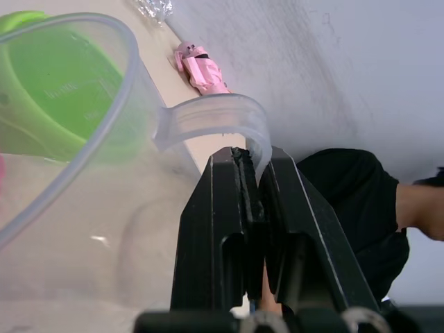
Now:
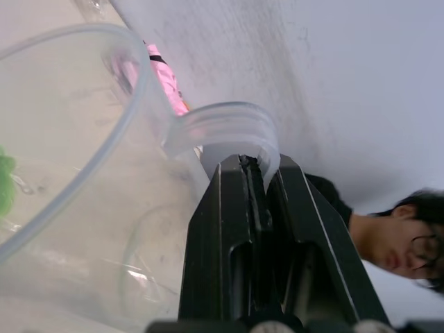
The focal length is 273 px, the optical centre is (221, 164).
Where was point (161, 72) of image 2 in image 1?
[209, 66]
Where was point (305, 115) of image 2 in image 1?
[338, 94]
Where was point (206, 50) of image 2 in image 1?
[242, 48]
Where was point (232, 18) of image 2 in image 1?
[262, 16]
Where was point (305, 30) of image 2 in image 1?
[328, 15]
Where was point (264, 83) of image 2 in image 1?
[296, 69]
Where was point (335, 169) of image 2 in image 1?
[375, 144]
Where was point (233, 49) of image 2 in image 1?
[265, 43]
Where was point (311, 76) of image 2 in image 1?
[339, 56]
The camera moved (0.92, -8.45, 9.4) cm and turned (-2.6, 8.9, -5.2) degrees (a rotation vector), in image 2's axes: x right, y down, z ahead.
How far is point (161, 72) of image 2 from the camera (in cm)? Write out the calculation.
In image 1: (209, 66)
Lens distortion: small
Without the rotation = (209, 66) rotated by (2.6, -8.9, 5.2) degrees = (175, 47)
Parallax in y = 47 - 72 = -25 px
Pixels from centre = 47 - 164 = -117 px
Depth = (focal length * move down - pixels from centre * move ahead) / parallax = (273 * (-8.45) - (-117) * 9.4) / (-25) = (-2306.85 - (-1099.8)) / (-25) = -1207.05 / (-25) = 48.3 cm
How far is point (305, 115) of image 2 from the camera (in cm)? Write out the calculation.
In image 1: (338, 94)
Lens distortion: small
Without the rotation = (338, 94) rotated by (2.6, -8.9, 5.2) degrees = (298, 93)
Parallax in y = 93 - 115 = -22 px
Pixels from centre = 93 - 164 = -71 px
Depth = (focal length * move down - pixels from centre * move ahead) / parallax = (273 * (-8.45) - (-71) * 9.4) / (-22) = (-2306.85 - (-667.4)) / (-22) = -1639.45 / (-22) = 74.5 cm
